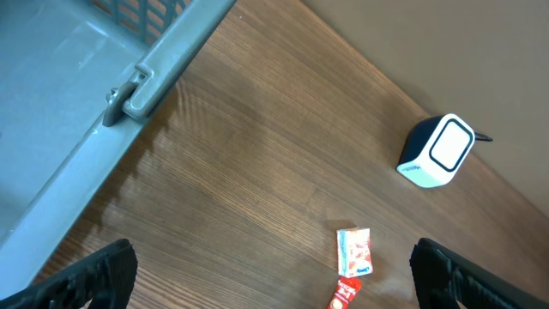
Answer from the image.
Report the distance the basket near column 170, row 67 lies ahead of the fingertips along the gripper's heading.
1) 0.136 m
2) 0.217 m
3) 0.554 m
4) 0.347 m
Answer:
1
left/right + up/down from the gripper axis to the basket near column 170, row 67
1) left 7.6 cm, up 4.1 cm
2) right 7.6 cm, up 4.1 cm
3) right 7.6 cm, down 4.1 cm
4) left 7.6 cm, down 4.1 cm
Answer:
1
